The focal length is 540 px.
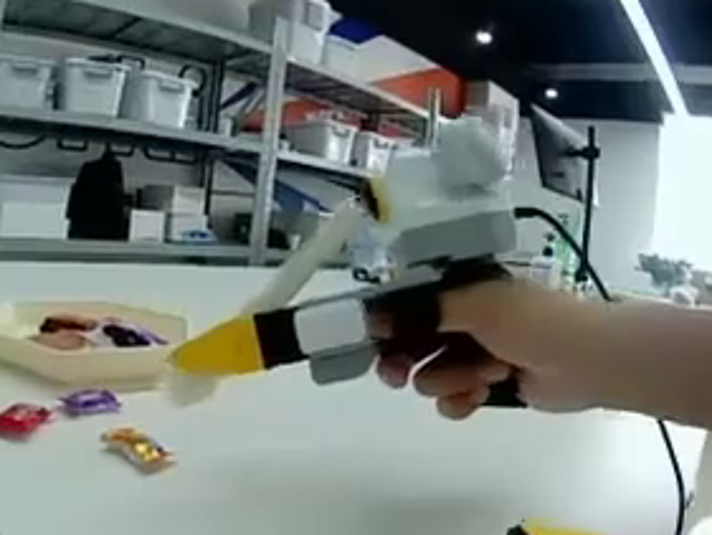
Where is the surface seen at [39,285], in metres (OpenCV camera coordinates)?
(-0.525, 0.025, 0.781)

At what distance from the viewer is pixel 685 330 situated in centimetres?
24.4

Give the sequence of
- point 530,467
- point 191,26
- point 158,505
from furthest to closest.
point 191,26, point 530,467, point 158,505

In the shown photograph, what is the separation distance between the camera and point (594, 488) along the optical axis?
33.4 centimetres

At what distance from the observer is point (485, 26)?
4522mm

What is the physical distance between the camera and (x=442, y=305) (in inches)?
10.41

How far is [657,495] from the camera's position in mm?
325

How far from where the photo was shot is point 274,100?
265.7cm

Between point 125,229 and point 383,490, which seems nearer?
point 383,490

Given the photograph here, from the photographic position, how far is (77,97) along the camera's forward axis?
198.9 centimetres

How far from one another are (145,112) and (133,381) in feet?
6.911

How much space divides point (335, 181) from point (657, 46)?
9.330ft

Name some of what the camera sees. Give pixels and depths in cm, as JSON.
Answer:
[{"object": "shallow cream tray", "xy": [16, 351], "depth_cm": 37.0}]

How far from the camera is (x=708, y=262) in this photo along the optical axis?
4610 mm

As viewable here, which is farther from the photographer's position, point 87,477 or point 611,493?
point 611,493

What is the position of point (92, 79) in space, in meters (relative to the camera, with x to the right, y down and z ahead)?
(-1.100, -0.837, 2.011)

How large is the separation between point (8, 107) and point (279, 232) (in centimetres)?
165.7

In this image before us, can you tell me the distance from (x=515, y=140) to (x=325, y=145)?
3172 mm
